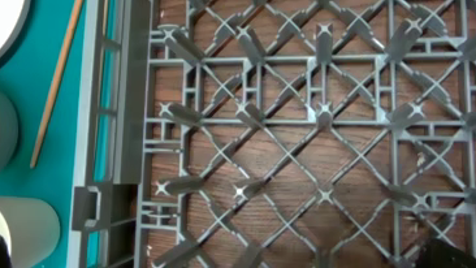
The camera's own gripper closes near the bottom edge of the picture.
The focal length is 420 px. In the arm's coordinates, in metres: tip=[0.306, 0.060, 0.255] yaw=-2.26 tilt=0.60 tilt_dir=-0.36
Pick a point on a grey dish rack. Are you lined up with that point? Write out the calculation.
Grey dish rack: pixel (345, 107)
Where the gripper would land if lowered vertically: (282, 190)
Gap right in the picture ≈ 0.051 m
Gap up in the picture ≈ 0.067 m
Picture right, in the arm's axes = (cos(yaw), sin(yaw)) = (cos(-2.26), sin(-2.26)) = (-0.636, -0.772)
Picture up, in the arm's axes = (-sin(yaw), cos(yaw)) = (0.772, -0.636)
Move = gap right · picture right + gap up · picture up = 0.051 · (-0.636, -0.772) + 0.067 · (0.772, -0.636) = (0.019, -0.082) m
Goal = tip + move = (0.306, 0.060) + (0.019, -0.082) = (0.325, -0.022) m
Distance to move = √(0.019² + (-0.082)²) = 0.084 m
Lined up (within 0.02 m)? 0.084 ≥ 0.02, so no
